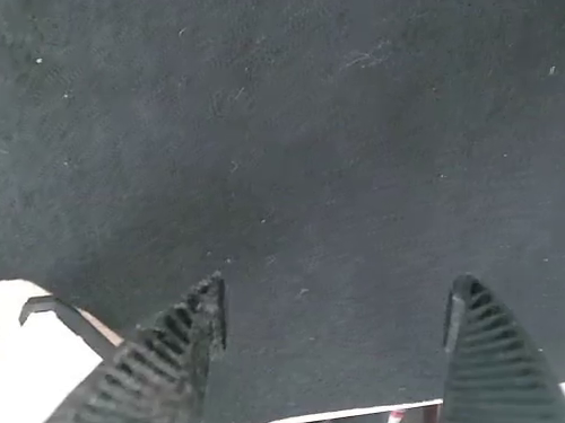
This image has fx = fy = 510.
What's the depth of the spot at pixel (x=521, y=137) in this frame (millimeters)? The camera is 203 mm from the spot at pixel (x=521, y=137).
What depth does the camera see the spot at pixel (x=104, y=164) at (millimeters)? 193 mm or so.
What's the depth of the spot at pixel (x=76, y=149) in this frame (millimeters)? It's 190 mm away.
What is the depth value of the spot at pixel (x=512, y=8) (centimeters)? 18.5 cm from the camera.
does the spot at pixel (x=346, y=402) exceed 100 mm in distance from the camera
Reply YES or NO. YES
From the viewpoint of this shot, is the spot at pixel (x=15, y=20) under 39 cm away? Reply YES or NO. YES
